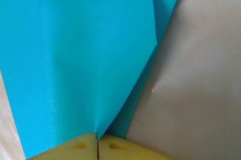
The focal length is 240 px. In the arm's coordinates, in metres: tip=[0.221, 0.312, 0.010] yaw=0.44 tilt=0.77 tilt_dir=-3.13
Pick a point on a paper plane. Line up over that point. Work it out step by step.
Paper plane: at (71, 27)
Where the gripper would land: (100, 143)
Error right in the picture ≈ -0.007 m
Error up in the picture ≈ 0.045 m
Picture right, in the arm's axes = (cos(yaw), sin(yaw)) = (cos(0.44), sin(0.44)) = (0.905, 0.426)
Picture up, in the arm's axes = (-sin(yaw), cos(yaw)) = (-0.426, 0.905)
Move = error right × picture right + error up × picture up = -0.007 × (0.905, 0.426) + 0.045 × (-0.426, 0.905) = (-0.026, 0.038) m
Target = tip + move = (0.221, 0.312) + (-0.026, 0.038) = (0.195, 0.350) m
Length of the move = √((-0.026)² + 0.038²) = 0.046 m
Lined up before moving (within 0.02 m)? 0.046 ≥ 0.02, so no
